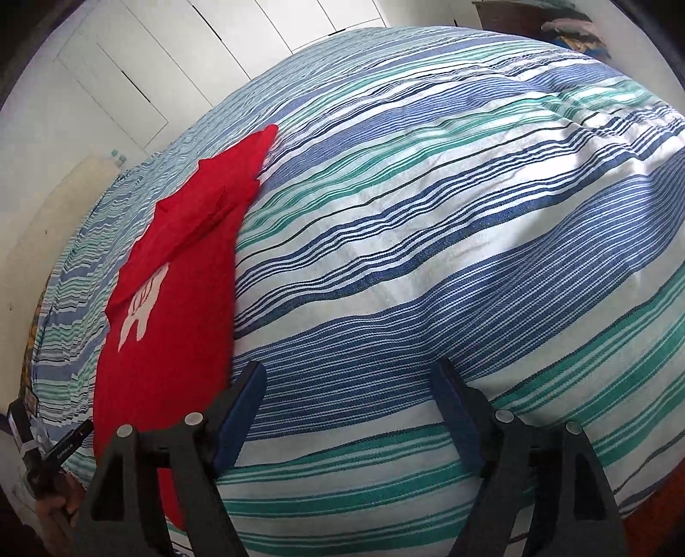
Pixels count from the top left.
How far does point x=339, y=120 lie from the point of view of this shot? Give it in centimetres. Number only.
24.7
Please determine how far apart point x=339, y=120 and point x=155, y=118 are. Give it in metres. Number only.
2.196
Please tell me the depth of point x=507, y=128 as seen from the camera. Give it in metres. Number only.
0.142
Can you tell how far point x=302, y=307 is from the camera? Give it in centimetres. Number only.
14.8
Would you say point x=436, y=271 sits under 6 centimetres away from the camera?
no
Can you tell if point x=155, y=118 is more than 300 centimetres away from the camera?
no
